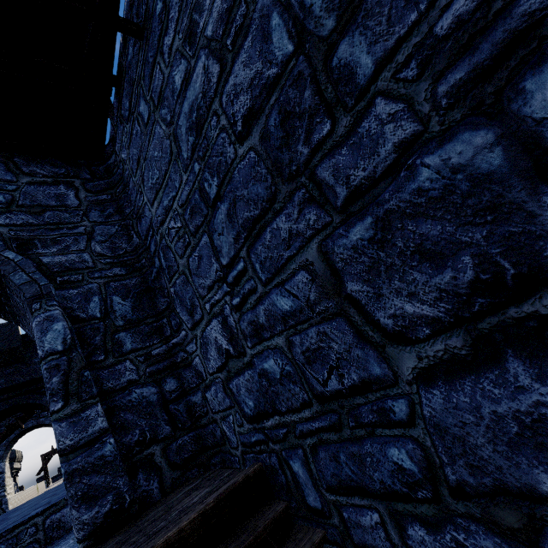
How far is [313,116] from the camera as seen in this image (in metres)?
1.79

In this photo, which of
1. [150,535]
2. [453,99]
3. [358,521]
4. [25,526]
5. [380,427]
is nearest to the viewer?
[453,99]

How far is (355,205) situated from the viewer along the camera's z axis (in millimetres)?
1672

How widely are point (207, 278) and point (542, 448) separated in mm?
2906

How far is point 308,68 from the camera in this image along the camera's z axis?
1.77m

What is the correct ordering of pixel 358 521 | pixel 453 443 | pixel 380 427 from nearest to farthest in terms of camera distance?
pixel 453 443
pixel 380 427
pixel 358 521

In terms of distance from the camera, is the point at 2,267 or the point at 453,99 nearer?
the point at 453,99

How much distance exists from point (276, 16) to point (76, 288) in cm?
425

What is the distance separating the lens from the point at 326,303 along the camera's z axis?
196 centimetres

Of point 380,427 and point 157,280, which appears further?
point 157,280

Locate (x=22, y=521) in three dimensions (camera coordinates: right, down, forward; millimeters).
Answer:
(-3712, 3661, 4047)

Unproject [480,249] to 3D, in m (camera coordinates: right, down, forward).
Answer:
(0.94, -0.11, 1.25)

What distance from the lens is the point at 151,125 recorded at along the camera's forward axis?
375cm

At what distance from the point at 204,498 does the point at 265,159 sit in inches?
124

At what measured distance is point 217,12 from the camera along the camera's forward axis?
2.36 meters

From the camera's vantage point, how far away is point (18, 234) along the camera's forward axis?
409 centimetres

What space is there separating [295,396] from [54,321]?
3.33 meters

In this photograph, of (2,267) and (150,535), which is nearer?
(150,535)

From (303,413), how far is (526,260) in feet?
6.23

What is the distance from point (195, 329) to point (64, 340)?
1.65m

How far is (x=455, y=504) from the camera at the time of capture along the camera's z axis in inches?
59.4

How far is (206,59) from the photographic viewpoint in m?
2.57

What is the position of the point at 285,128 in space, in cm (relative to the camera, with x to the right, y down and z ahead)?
(8, -105, 199)
